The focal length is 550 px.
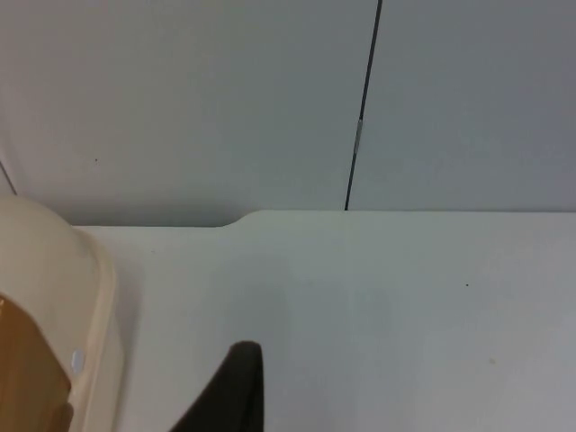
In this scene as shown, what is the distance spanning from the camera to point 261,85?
1.778 feet

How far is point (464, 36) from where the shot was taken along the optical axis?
1.642 feet

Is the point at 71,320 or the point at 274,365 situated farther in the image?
the point at 274,365

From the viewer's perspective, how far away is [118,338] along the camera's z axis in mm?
497

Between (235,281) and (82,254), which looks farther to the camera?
(235,281)

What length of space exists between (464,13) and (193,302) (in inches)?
15.29

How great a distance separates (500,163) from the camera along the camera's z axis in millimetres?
625

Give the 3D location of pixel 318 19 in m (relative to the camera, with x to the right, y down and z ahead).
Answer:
(0.027, -0.187, 0.487)

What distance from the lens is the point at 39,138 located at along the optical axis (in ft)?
1.949

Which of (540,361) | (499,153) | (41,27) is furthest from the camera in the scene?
(499,153)

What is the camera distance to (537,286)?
0.614 metres

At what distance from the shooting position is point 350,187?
2.147 feet

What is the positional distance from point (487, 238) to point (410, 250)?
96 millimetres

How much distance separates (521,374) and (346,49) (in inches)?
14.08

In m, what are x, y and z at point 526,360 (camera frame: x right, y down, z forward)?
(0.240, 0.129, 0.555)

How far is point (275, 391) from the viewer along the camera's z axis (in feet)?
1.746

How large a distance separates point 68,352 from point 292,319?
25.6cm

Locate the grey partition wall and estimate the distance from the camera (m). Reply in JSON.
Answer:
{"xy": [180, 100], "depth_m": 0.556}
